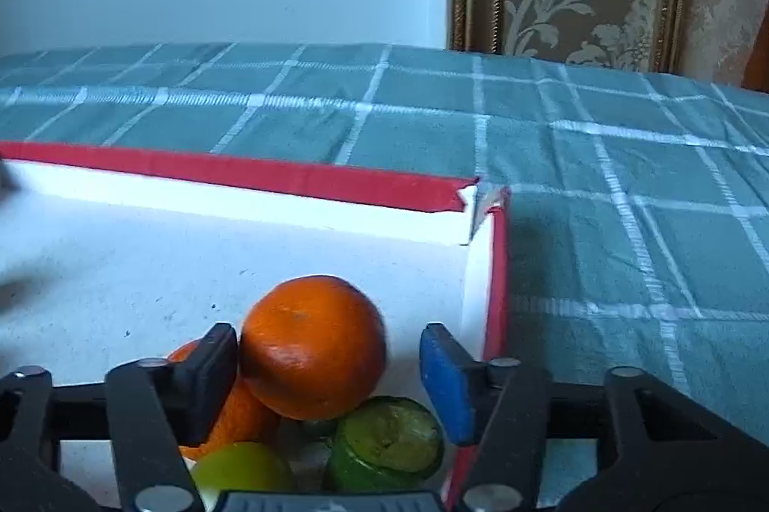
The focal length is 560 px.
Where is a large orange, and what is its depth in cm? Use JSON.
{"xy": [312, 343], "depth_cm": 14.9}
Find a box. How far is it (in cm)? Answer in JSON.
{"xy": [100, 256], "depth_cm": 27.8}
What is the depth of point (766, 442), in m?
0.160
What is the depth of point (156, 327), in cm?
23.7
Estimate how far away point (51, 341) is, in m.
0.227
